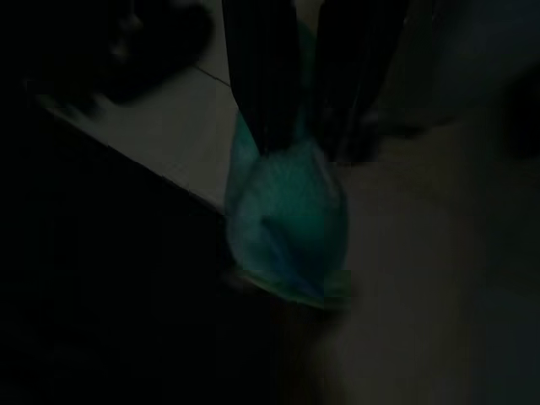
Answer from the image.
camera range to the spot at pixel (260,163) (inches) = 3.5
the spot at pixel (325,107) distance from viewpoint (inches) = 3.4
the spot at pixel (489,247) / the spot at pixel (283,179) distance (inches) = 37.7
